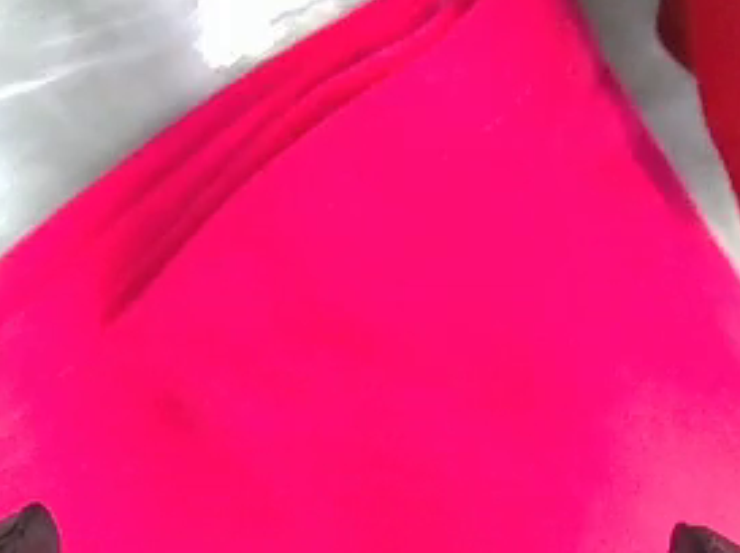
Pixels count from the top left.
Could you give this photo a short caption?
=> Bright pink fabric up close
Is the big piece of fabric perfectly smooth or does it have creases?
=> Creased near the top
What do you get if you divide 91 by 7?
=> Dividing 91 by 7 gives 13.
Tell me how far into the scene the spot at (x=725, y=397) sits, measured from the camera. Use m. Answer in JSON.
=> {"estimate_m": 0.236}
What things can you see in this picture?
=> There is a large bright pink cloth, something red in the top right corner, a shiny grey-white surface, and two dark tips at the bottom corners.
